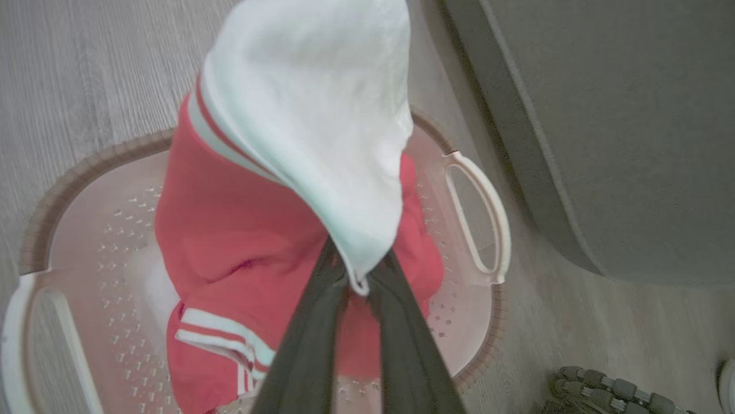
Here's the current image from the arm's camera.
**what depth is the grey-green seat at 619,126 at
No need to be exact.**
25 centimetres

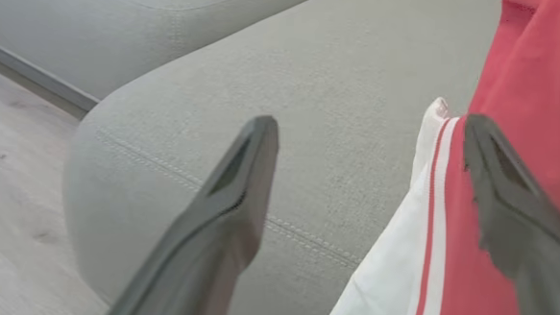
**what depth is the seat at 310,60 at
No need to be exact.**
61 centimetres

